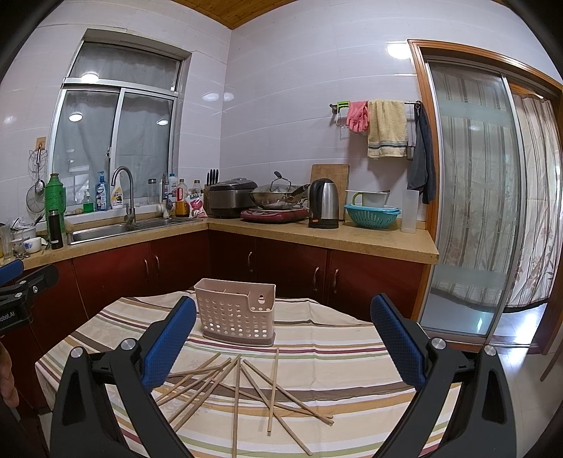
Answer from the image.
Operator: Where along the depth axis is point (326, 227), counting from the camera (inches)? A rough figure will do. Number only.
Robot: 39
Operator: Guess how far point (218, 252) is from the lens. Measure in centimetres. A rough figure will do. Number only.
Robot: 118
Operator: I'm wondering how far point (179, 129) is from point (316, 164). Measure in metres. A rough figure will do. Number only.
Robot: 1.15
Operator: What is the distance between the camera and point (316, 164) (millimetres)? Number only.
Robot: 1354
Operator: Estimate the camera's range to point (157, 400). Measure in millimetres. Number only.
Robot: 266
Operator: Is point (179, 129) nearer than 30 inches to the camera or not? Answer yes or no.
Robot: no
